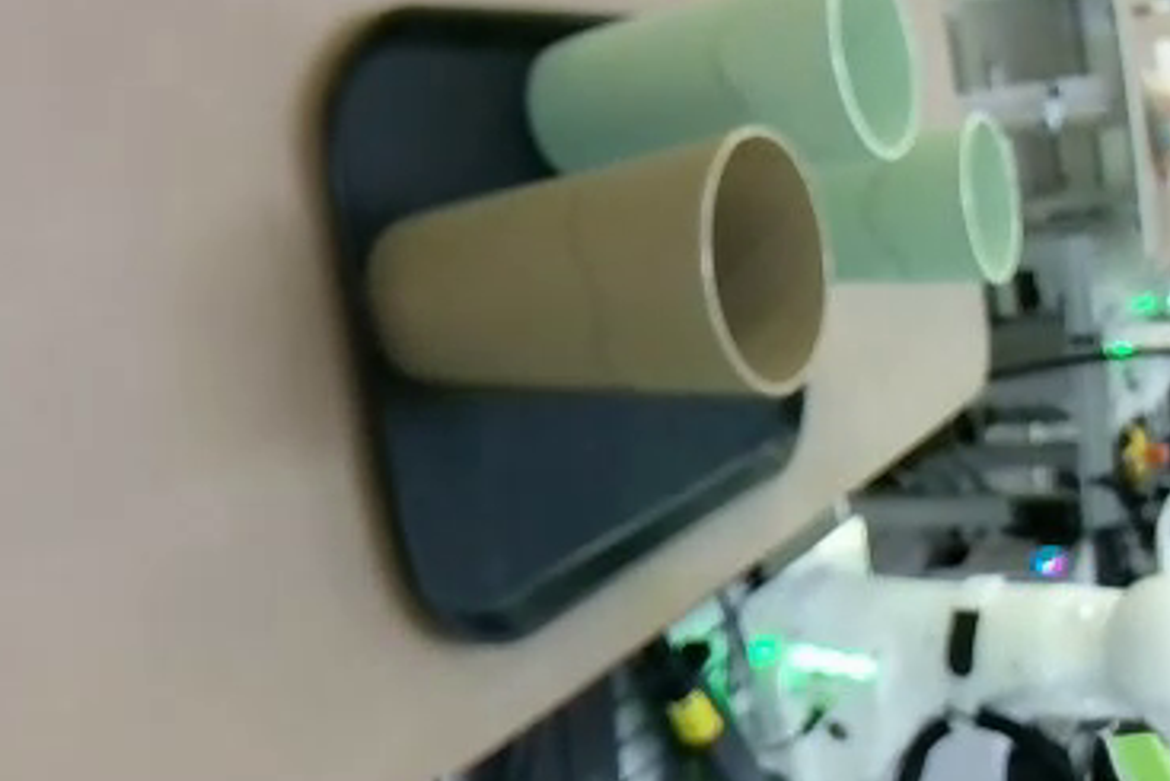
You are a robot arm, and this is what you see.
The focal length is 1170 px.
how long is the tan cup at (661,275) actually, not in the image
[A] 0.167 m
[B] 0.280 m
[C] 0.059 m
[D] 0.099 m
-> A
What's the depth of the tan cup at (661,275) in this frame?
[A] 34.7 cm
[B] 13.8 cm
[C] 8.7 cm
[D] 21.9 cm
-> A
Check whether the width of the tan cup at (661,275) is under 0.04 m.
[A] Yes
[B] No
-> B
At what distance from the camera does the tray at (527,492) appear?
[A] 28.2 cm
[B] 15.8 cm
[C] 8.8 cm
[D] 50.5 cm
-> D
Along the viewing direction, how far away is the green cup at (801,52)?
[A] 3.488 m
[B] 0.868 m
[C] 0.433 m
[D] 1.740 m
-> C
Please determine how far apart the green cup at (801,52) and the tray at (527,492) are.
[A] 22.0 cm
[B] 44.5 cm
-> A
